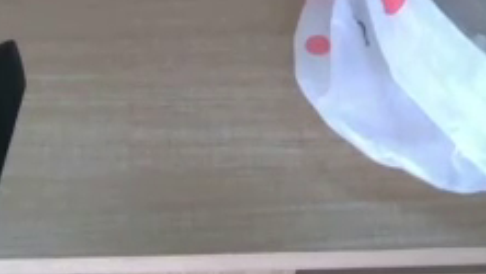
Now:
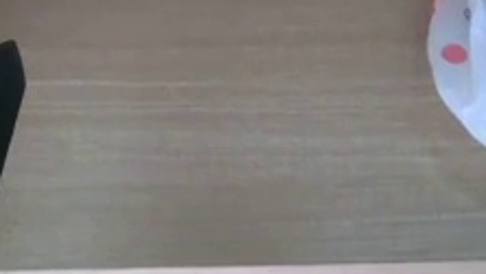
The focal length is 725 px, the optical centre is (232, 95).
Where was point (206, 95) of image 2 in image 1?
[77, 88]
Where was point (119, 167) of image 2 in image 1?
out of view
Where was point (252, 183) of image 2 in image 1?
[114, 174]
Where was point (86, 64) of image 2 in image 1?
out of view
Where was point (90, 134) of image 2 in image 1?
out of view
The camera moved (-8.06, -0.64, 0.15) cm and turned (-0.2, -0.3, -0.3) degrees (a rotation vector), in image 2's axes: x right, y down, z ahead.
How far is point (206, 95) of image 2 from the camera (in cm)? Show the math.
Match in image 1: (77, 88)
Lens distortion: small
Without the rotation = (77, 88) rotated by (0.2, 0.3, 0.3) degrees = (81, 85)
Disparity in x = 81 - 206 = -125 px
Pixels from centre = 81 - 232 = -151 px
Depth = (focal length × move right - pixels from centre × move ahead) / disparity = (725 × (-8.06) - (-151) × 0.15) / (-125) = (-5843.5 - (-22.65)) / (-125) = -5820.85 / (-125) = 46.6 cm
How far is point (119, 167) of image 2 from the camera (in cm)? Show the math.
Match in image 1: out of view, so can't triangulate
Depth ≈ 43.6 cm
